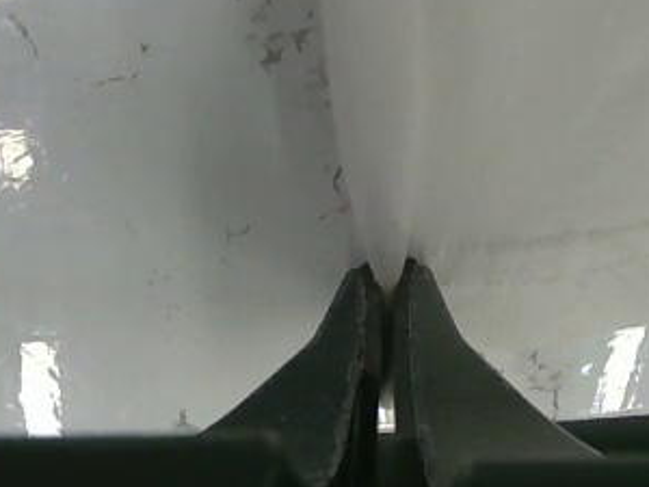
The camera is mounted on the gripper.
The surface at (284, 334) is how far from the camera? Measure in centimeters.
15.7 centimeters.
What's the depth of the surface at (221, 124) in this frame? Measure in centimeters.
13.4 centimeters.
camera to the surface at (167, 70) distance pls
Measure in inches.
5.1 inches.
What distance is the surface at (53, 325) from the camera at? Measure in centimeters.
14.9 centimeters.
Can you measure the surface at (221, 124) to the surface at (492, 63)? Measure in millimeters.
44 millimeters.
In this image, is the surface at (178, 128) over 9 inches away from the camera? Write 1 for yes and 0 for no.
0
